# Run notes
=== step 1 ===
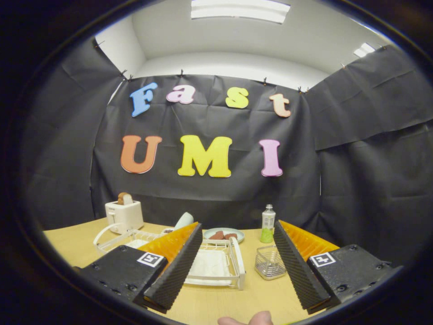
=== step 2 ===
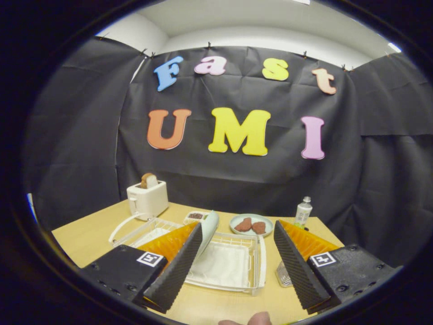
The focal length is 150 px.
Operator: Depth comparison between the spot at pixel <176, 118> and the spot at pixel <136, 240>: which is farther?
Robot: The spot at pixel <176, 118>
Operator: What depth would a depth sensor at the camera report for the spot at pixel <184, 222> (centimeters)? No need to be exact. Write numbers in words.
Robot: Fifty-nine centimetres
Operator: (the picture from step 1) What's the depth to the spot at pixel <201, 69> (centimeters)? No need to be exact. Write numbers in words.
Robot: One hundred nineteen centimetres
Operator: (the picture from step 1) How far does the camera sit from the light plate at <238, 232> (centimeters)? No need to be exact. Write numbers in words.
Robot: Sixty-six centimetres
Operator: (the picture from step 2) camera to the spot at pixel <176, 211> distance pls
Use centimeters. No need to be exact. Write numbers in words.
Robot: Seventy-two centimetres
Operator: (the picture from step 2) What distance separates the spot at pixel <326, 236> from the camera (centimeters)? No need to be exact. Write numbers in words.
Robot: Forty-two centimetres
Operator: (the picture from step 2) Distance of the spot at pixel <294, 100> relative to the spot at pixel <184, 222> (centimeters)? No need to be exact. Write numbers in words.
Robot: One hundred two centimetres
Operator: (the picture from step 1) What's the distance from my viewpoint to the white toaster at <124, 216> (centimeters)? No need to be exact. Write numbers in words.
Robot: Fifty centimetres
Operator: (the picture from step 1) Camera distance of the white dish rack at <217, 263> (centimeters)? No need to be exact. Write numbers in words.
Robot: Thirty-five centimetres
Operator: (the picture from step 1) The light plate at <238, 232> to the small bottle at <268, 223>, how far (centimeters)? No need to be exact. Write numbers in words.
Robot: Nineteen centimetres
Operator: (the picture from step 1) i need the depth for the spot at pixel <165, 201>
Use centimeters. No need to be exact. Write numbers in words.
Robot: Eighty-seven centimetres
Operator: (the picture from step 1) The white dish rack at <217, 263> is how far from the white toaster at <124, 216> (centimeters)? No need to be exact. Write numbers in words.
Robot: Forty-five centimetres
